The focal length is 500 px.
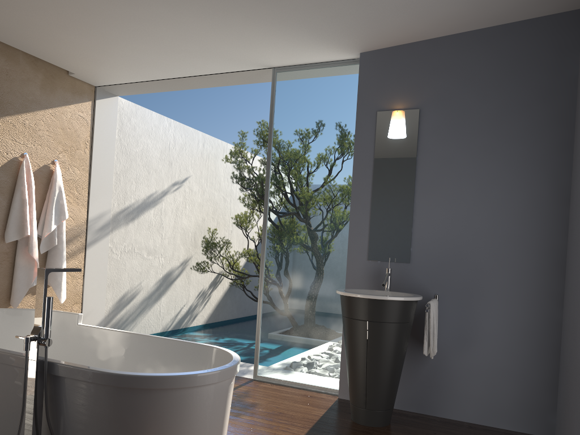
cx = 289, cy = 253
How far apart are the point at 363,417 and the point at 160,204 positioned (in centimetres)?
440

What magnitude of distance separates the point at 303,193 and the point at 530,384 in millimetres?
2451

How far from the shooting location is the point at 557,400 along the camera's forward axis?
12.0ft

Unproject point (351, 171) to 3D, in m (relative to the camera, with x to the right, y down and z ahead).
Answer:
(0.55, -0.73, 4.47)

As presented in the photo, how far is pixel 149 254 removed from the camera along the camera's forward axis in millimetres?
6767

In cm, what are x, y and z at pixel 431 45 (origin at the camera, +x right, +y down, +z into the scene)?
(115, -170, 409)

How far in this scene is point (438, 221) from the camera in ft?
13.2

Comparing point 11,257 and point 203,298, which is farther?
point 203,298

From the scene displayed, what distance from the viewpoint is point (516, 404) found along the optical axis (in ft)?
12.4

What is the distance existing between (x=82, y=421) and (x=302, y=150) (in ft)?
10.1

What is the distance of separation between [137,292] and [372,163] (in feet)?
12.4

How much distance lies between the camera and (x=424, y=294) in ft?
13.4

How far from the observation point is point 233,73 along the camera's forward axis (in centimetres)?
504

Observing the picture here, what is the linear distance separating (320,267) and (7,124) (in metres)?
3.29

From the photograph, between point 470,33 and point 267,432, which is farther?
point 470,33

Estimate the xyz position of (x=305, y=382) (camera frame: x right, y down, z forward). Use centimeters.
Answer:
(14, 118, 461)

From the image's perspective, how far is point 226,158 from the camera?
26.0 feet

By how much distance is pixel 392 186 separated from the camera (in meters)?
4.19

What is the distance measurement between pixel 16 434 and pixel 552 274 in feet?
11.7

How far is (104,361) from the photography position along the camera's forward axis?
3388 mm

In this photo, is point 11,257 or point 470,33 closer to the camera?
point 470,33

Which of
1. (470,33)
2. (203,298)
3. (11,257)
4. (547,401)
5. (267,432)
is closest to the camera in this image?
(267,432)

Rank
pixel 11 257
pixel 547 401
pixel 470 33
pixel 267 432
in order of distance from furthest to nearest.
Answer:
pixel 11 257 > pixel 470 33 > pixel 547 401 > pixel 267 432
